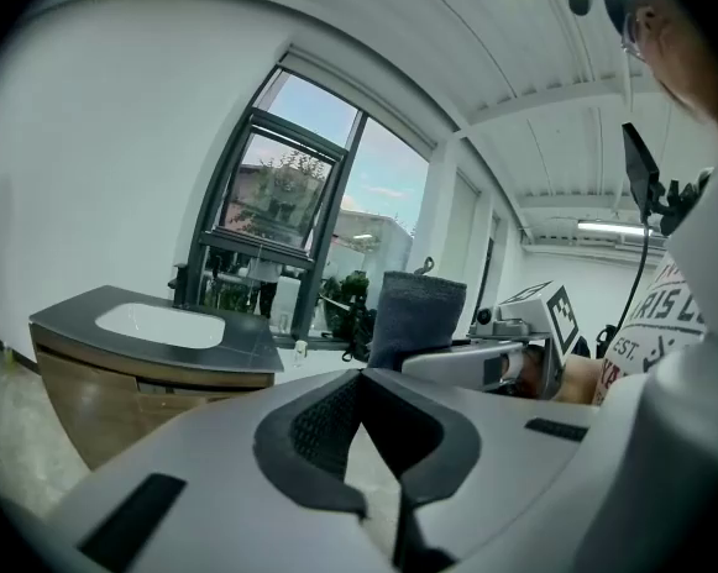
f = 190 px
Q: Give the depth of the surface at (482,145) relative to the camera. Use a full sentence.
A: The camera is separated from the surface at (482,145) by 145cm.
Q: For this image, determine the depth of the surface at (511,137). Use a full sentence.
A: The estimated depth of the surface at (511,137) from the camera is 132cm.
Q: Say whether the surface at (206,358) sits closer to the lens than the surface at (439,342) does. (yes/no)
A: no
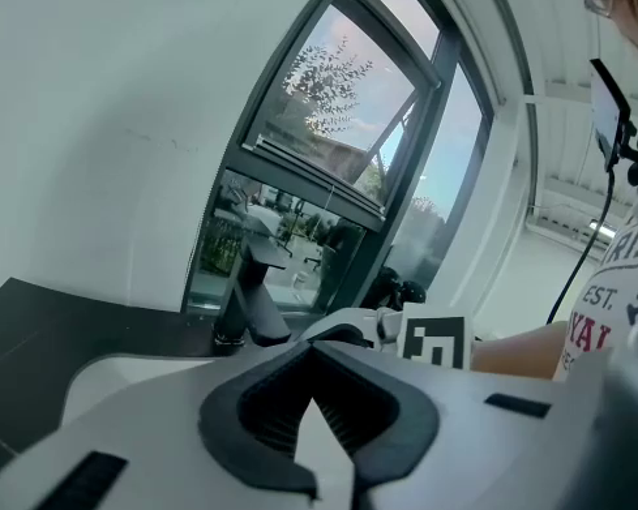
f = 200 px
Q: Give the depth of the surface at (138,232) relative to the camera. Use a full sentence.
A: The camera is separated from the surface at (138,232) by 24cm.
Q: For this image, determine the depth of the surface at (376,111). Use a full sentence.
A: The estimated depth of the surface at (376,111) from the camera is 71cm.
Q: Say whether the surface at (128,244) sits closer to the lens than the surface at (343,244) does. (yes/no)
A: yes
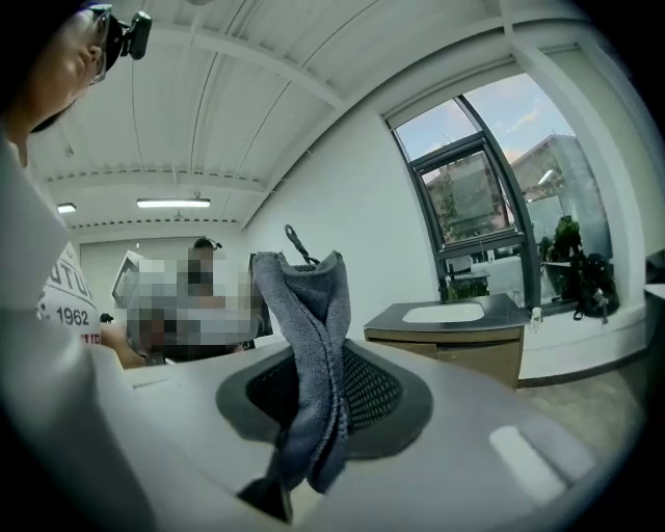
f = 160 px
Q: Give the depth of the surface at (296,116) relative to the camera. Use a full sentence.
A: The camera is separated from the surface at (296,116) by 143cm.
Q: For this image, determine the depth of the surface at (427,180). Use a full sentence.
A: The estimated depth of the surface at (427,180) from the camera is 124cm.
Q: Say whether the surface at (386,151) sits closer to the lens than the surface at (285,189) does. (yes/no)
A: yes
